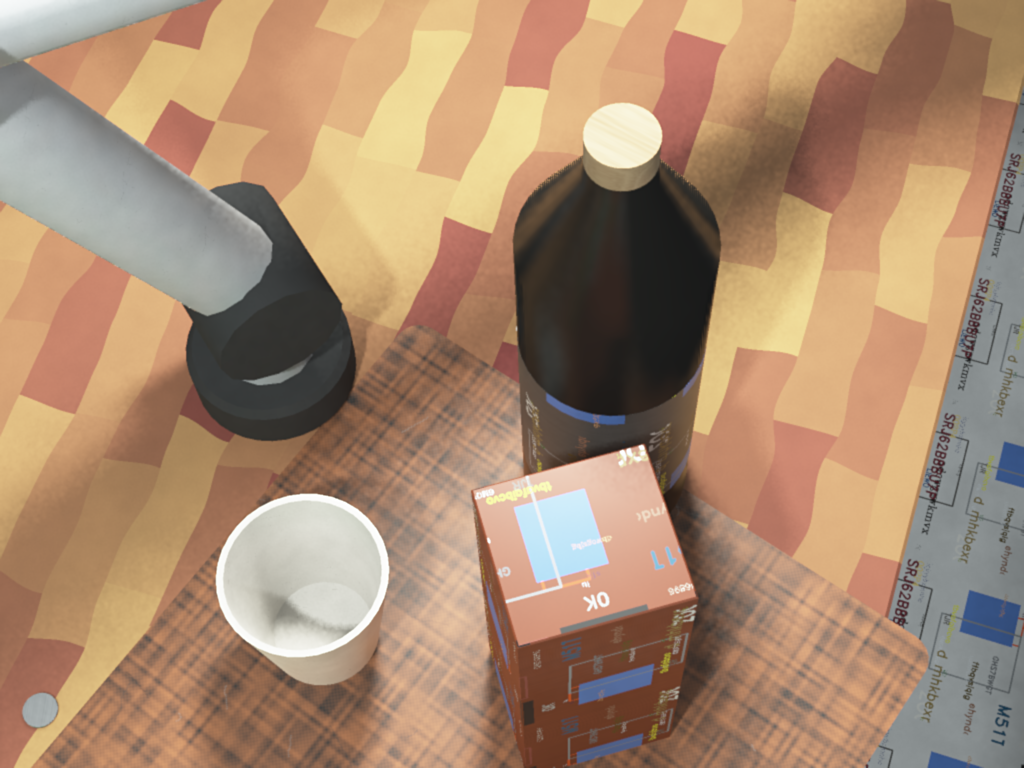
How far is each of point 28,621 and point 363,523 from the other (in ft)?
0.667

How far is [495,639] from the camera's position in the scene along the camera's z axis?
2.695 feet

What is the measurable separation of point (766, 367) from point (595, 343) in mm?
265

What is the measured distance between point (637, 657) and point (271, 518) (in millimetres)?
210

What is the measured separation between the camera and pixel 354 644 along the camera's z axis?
2.718ft

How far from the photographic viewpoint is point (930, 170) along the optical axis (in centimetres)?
102.3

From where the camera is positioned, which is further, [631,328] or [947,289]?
[947,289]

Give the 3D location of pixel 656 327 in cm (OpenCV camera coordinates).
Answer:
(5.9, -2.3, 71.6)

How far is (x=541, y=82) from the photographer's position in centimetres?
105.8

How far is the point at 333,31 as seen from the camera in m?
1.080

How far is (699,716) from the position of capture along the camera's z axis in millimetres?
879

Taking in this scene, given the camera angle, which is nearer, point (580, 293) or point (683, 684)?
point (580, 293)

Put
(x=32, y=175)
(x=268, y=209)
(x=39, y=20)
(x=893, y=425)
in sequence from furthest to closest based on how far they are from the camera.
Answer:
(x=893, y=425), (x=268, y=209), (x=32, y=175), (x=39, y=20)

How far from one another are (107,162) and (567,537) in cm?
24.5

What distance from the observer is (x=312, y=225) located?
101.6 cm

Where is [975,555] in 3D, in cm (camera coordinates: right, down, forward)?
(41.7, 15.4, 156.5)

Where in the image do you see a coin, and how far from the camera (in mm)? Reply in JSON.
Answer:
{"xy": [40, 710], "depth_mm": 887}

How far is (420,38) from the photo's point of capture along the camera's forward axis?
1076mm

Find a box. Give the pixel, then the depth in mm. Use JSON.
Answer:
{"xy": [584, 606], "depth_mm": 690}
